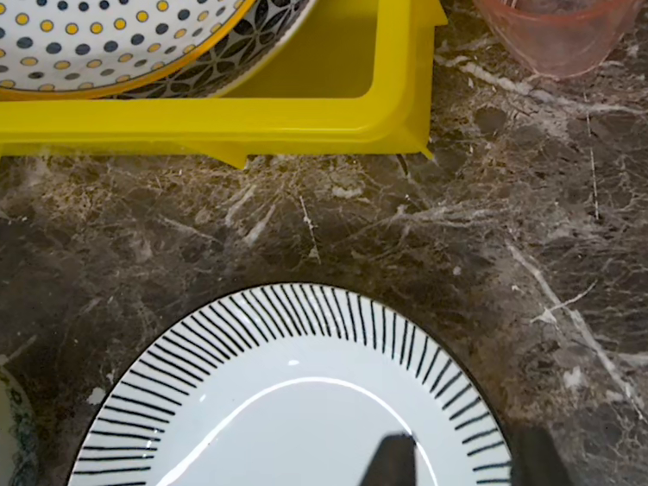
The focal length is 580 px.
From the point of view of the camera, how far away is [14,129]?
25.2 cm

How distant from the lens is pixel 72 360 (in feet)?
1.166

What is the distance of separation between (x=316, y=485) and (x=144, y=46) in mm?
207

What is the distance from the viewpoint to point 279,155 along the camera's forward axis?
31.8 centimetres

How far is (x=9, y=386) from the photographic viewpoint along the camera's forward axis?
1.049 feet

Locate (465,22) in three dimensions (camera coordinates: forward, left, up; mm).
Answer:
(281, -72, 106)

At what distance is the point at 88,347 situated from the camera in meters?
0.353

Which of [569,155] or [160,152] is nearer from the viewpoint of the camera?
[569,155]

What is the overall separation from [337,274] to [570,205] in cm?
11.8

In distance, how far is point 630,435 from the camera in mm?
241

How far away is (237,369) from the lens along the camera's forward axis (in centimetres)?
29.0

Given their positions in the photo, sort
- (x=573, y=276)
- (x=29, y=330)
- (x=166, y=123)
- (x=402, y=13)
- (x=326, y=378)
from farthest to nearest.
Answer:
(x=29, y=330), (x=326, y=378), (x=573, y=276), (x=166, y=123), (x=402, y=13)

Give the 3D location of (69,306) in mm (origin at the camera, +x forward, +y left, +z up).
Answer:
(360, 128, -26)

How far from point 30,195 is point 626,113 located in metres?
0.330

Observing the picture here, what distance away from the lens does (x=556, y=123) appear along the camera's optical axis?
0.854 ft

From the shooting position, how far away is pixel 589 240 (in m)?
0.252

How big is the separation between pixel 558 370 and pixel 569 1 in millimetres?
165

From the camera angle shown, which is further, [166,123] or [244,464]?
[244,464]

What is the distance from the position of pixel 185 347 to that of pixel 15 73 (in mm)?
142

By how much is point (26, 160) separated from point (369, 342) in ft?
0.780

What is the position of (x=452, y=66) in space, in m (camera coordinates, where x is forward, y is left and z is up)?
(0.283, -0.065, 0.084)

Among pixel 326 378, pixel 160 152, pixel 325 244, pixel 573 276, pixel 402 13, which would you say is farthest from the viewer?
pixel 160 152
